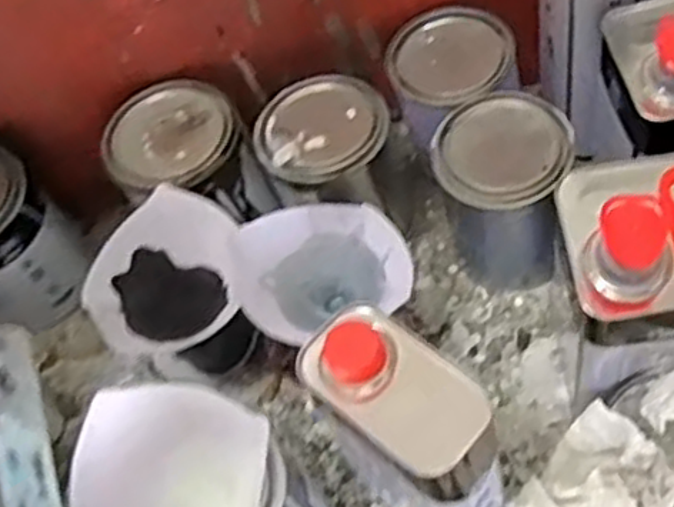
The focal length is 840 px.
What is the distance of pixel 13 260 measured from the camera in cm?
71.6

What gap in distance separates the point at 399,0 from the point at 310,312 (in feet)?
0.89

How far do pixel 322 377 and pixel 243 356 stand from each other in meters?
0.23

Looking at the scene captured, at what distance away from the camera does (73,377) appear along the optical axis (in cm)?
76.3

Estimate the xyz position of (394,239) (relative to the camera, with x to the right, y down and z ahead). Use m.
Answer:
(0.045, -0.011, 0.630)

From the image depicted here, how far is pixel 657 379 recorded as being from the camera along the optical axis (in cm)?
53.0

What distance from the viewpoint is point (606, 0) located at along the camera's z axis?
58.8cm

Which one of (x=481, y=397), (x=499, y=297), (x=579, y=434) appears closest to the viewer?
(x=481, y=397)

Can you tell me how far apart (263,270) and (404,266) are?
10.4 centimetres

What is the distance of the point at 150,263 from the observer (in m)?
0.68

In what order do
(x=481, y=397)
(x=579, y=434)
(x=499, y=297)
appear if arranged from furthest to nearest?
1. (x=499, y=297)
2. (x=579, y=434)
3. (x=481, y=397)

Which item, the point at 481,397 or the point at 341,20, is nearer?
the point at 481,397

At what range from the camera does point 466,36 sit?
698 millimetres

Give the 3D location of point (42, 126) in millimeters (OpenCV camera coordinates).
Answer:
(-241, -109, 768)

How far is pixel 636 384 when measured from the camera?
54.4cm

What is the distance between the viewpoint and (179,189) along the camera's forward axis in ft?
2.16

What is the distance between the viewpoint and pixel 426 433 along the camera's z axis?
18.36 inches

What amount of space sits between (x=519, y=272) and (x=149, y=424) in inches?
12.58

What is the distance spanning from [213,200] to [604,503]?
1.214 feet

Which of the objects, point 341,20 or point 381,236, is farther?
point 341,20

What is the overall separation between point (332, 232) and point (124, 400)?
195mm

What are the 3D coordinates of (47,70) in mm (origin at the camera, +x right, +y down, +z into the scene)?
(-218, -144, 705)
